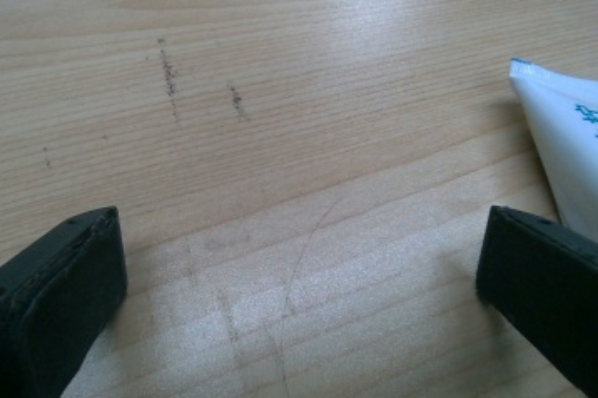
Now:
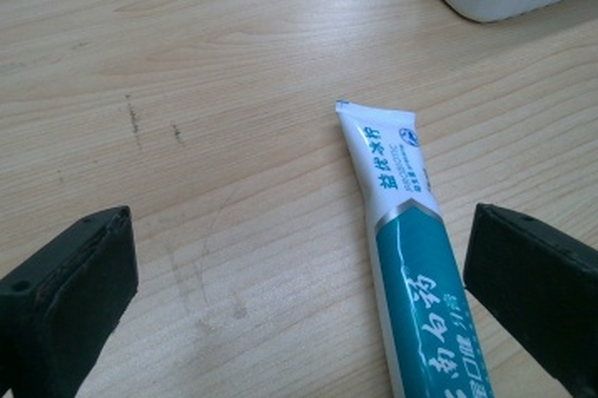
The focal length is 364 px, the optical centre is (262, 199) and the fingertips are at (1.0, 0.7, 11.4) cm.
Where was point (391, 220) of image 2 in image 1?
out of view
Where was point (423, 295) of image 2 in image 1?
out of view
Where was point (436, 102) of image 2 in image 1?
out of view
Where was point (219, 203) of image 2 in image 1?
[310, 221]
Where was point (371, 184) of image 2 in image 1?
out of view
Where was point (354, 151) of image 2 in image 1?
[558, 144]
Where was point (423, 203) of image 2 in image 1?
out of view
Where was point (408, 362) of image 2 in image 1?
out of view
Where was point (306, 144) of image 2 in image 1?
[450, 130]
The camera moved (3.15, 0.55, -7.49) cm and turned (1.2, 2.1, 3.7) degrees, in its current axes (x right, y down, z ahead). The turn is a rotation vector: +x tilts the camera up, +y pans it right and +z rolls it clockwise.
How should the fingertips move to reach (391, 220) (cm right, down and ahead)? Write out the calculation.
Same point in image 1: out of view, so can't triangulate
Estimated depth ~ 15.1 cm
Right of the camera = (x - centre x) * depth / focal length = (391 - 262) * 15.1 / 364 = 5.4 cm
Down from the camera = (y - centre y) * depth / focal length = (220 - 199) * 15.1 / 364 = 0.9 cm
From the fingertips = (right, down, depth) - fingertips = (5.4, 0.9, 15.1) - (1.0, 0.7, 11.4) = (4.4, 0.2, 3.7) cm
Would the fingertips close on that exact spot? no
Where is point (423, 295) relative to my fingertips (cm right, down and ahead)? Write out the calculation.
Same point in image 1: out of view, so can't triangulate
Estimated depth ~ 13.5 cm
Right of the camera = (x - centre x) * depth / focal length = (423 - 262) * 13.5 / 364 = 6.0 cm
Down from the camera = (y - centre y) * depth / focal length = (295 - 199) * 13.5 / 364 = 3.6 cm
From the fingertips = (right, down, depth) - fingertips = (6.0, 3.6, 13.5) - (1.0, 0.7, 11.4) = (5.0, 2.9, 2.1) cm
Would the fingertips close on that exact spot? no
